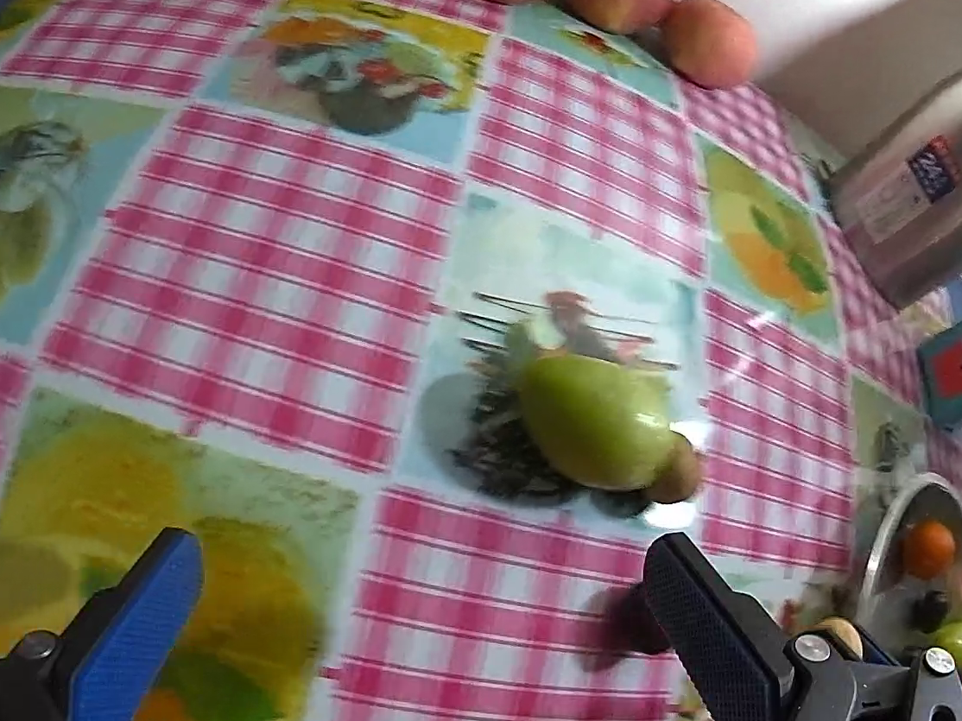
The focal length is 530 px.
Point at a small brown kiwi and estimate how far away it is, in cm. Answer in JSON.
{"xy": [676, 483], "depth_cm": 16.4}
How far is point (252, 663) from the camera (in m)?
0.13
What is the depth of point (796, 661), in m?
0.06
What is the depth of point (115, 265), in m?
0.16
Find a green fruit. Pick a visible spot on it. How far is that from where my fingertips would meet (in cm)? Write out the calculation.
Where the fingertips would meet: pixel (418, 515), depth: about 13.1 cm
Green fruit: pixel (594, 417), depth: about 14.9 cm
Forward = object depth - fingertip depth = 14.9 - 13.1 = 1.8 cm
Right of the fingertips: about 5.1 cm
Down from the fingertips: about -2.3 cm
Straight-line distance = sqrt(forward^2 + right^2 + down^2) = sqrt(1.8^2 + 5.1^2 + (-2.3)^2) = 5.9 cm
